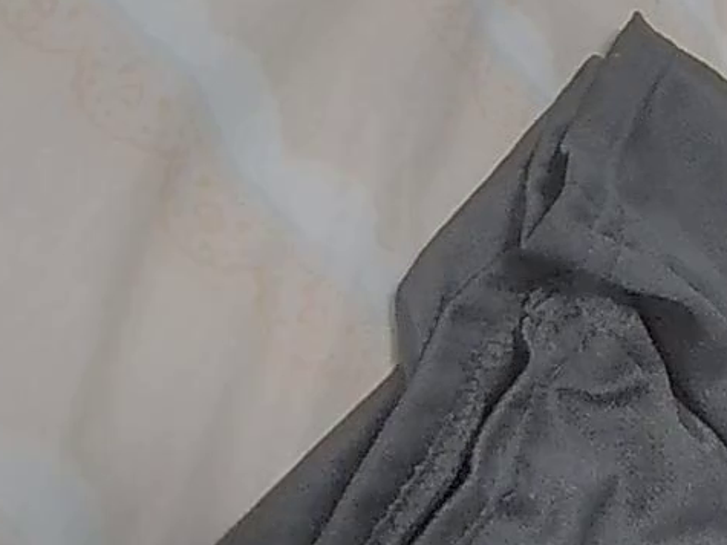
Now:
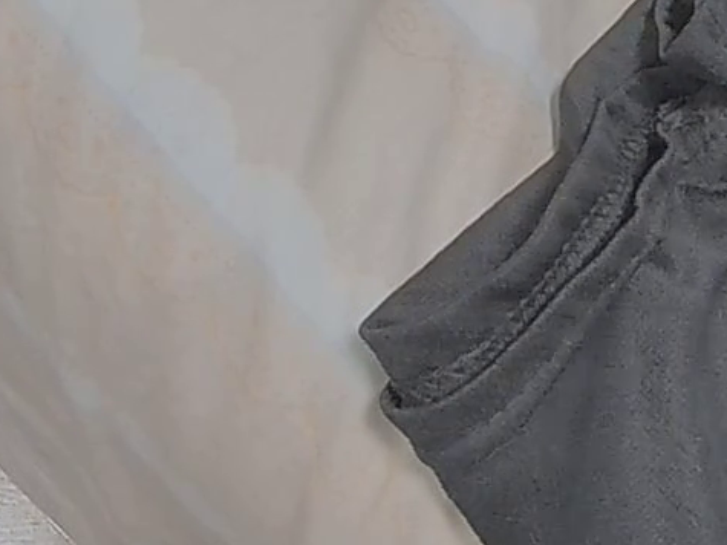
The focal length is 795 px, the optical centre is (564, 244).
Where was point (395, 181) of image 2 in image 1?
[184, 435]
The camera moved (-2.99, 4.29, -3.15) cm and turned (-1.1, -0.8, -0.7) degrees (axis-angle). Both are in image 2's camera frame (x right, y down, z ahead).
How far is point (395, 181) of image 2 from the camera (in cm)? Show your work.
In image 1: (184, 435)
Lens distortion: too large to triangulate
Depth ≈ 16.1 cm
